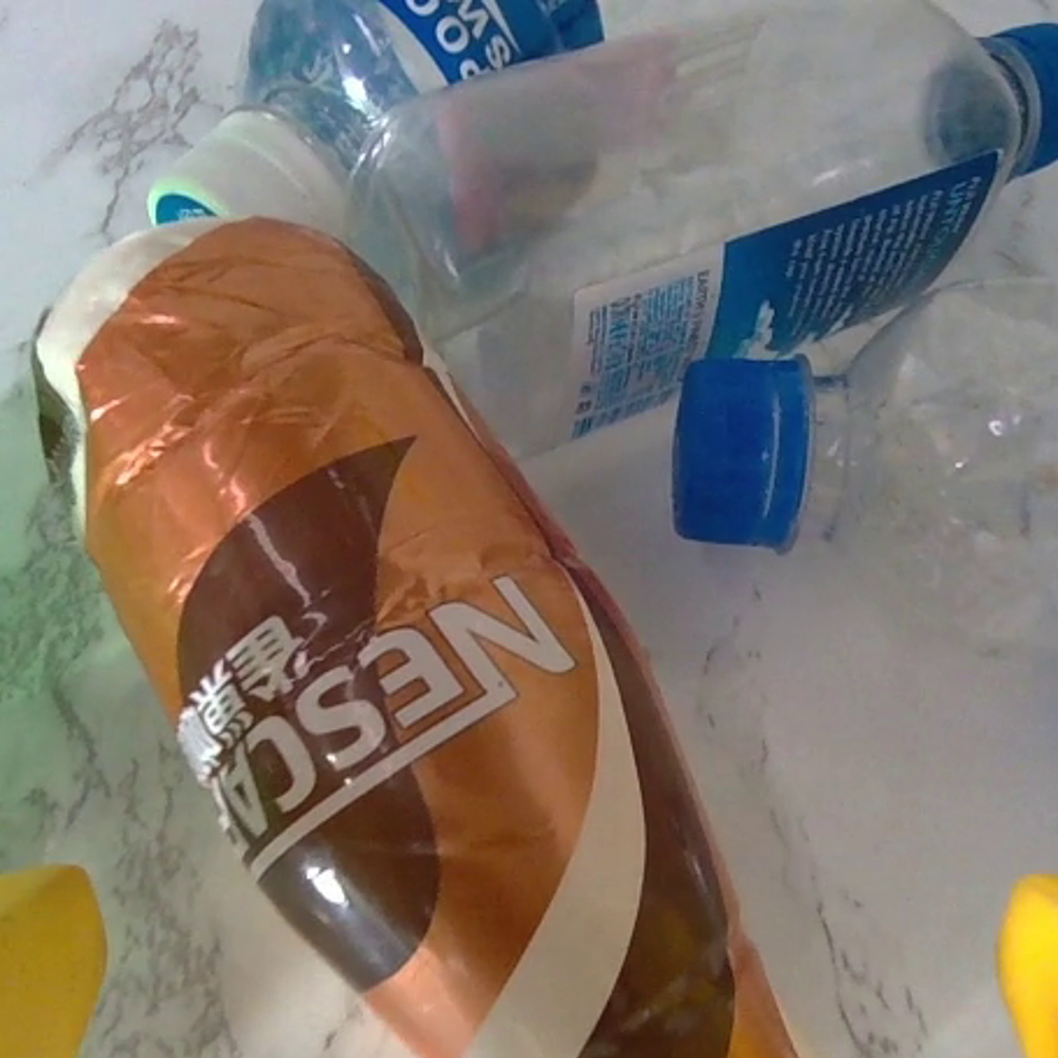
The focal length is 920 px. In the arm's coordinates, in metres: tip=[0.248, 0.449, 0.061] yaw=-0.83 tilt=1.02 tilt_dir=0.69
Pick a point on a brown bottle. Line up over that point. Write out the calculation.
Brown bottle: pixel (410, 770)
Spot straight below the gripper: (551, 918)
Gap right in the picture ≈ -0.014 m
Gap up in the picture ≈ 0.010 m
Picture right, in the arm's axes = (cos(yaw), sin(yaw)) = (cos(-0.83), sin(-0.83)) = (0.675, -0.738)
Picture up, in the arm's axes = (-sin(yaw), cos(yaw)) = (0.738, 0.675)
Move = gap right * picture right + gap up * picture up = -0.014 * (0.675, -0.738) + 0.010 * (0.738, 0.675) = (-0.002, 0.017) m
Goal = tip + move = (0.248, 0.449) + (-0.002, 0.017) = (0.246, 0.466) m
Length of the move = sqrt((-0.002)^2 + 0.017^2) = 0.017 m
Lined up before the move (within 0.02 m)? 0.017 < 0.02, so yes
